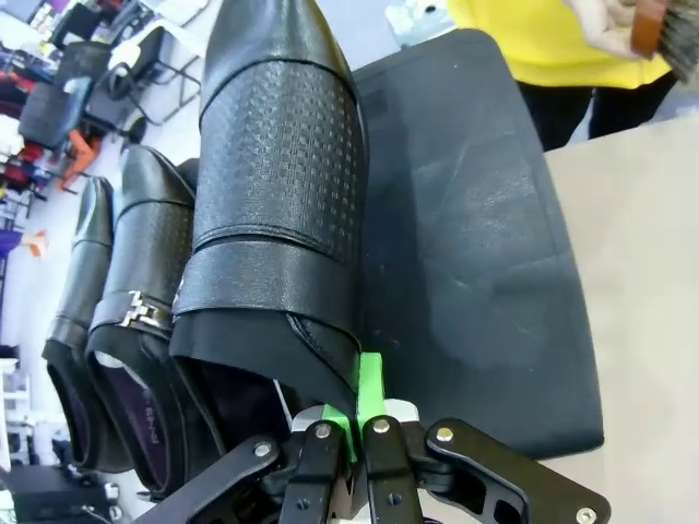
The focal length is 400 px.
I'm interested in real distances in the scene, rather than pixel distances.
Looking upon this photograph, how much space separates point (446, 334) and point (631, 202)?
17.9 centimetres

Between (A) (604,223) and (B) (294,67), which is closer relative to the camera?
(B) (294,67)

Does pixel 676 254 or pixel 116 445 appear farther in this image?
pixel 116 445

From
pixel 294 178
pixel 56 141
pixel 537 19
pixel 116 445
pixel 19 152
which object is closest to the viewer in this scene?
pixel 294 178

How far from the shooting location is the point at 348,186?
13.2cm

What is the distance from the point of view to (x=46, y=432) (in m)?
2.367

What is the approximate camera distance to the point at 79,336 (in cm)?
26.3

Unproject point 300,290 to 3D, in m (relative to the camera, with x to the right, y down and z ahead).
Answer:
(-0.015, 0.006, 0.111)

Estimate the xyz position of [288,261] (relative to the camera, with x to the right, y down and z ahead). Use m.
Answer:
(-0.018, -0.002, 0.113)

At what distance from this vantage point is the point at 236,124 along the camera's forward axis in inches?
4.86

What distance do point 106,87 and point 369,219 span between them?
277.5 cm

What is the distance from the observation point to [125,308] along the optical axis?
0.696 feet

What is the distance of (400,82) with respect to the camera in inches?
8.50

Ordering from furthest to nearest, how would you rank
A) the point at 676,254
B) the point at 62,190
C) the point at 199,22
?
the point at 62,190 → the point at 199,22 → the point at 676,254

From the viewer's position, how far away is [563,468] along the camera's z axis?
0.228 metres

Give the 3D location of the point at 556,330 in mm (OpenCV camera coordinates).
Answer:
(106, 32, 186)

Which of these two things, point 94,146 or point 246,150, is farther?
point 94,146

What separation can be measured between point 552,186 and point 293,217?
14.0 cm

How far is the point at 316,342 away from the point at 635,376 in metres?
0.238

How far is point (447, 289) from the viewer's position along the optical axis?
0.692 feet

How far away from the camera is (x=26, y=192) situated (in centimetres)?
353.9

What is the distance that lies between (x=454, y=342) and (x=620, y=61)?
15.98 inches

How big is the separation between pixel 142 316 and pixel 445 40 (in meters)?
0.240
